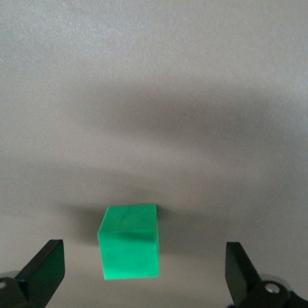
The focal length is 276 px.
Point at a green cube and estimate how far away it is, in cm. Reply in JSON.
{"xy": [130, 241], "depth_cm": 15.7}
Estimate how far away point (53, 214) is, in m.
0.192
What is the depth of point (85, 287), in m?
0.208
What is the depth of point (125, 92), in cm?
16.9
